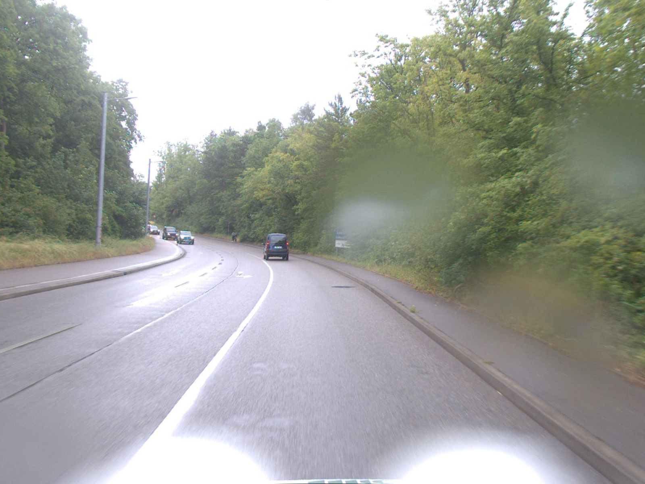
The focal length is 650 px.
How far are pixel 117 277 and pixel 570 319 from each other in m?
18.6

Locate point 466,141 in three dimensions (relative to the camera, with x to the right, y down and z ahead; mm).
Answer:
(4572, -3054, 20694)

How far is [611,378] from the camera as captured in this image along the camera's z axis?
6790mm

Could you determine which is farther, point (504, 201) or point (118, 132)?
point (118, 132)

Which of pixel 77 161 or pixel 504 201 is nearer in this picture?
pixel 504 201

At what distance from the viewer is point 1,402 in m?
6.03

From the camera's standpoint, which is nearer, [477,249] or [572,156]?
[572,156]

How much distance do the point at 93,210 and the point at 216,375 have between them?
37.0m

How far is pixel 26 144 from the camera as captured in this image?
37.2m

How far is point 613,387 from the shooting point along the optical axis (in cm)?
641

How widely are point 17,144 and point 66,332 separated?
28058 millimetres

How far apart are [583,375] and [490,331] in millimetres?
3257

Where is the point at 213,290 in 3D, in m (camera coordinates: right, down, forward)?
(-3.27, 1.39, 19.61)

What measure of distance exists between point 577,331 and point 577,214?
309 centimetres

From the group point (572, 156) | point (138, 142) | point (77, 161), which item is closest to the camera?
point (572, 156)

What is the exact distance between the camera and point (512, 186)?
572 inches

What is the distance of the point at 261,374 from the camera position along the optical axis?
7.49m

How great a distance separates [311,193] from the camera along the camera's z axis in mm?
56697

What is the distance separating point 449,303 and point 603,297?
574 cm

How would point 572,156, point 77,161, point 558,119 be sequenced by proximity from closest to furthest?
point 572,156, point 558,119, point 77,161

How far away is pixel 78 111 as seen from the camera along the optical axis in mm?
47010

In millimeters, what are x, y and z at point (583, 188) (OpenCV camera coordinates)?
(5068, -987, 12589)

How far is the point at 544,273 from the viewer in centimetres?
1134
